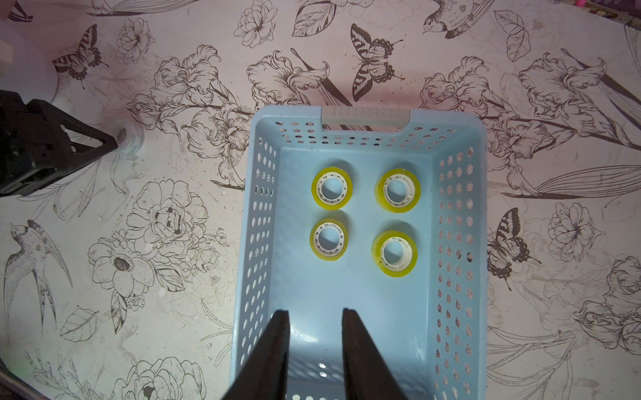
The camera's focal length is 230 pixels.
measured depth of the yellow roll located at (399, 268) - 0.258 m.
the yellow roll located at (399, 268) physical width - 0.051 m.
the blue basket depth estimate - 0.267 m.
